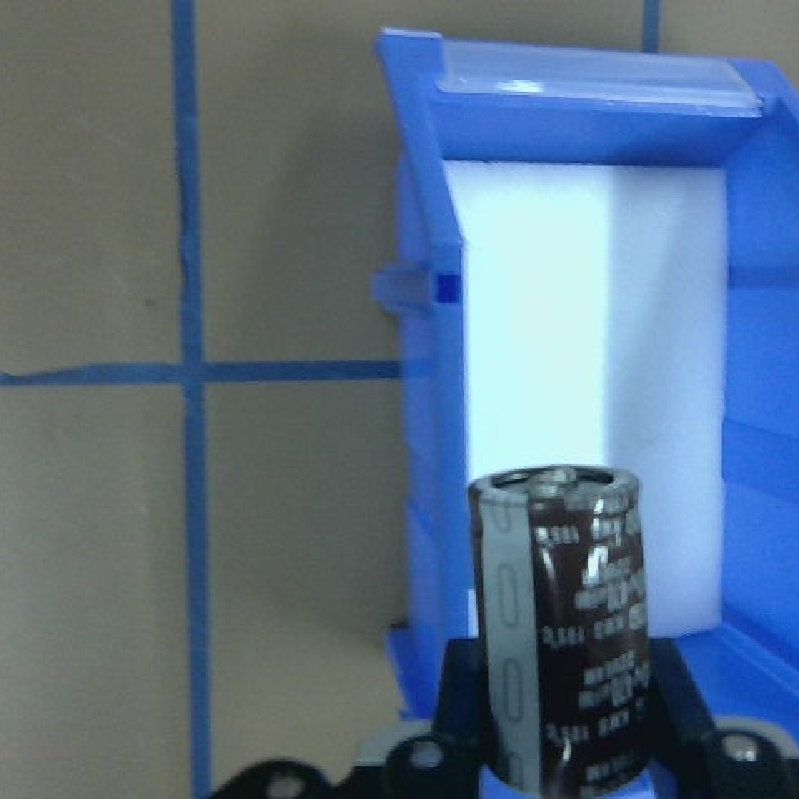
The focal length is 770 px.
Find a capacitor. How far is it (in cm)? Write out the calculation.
Position in the image: (555, 528)
Edge pixels: (482, 638), (645, 627)
Apparent size = √((645 − 482)² + (638 − 627)²) = 163 px
Actual size ≈ 2.8 cm
Depth = focal length × actual size ÷ apparent size = 770 × 2.8 ÷ 163 = 13.2 cm
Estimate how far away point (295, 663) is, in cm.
40.0
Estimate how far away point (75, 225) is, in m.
0.344
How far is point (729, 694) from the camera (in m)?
0.402
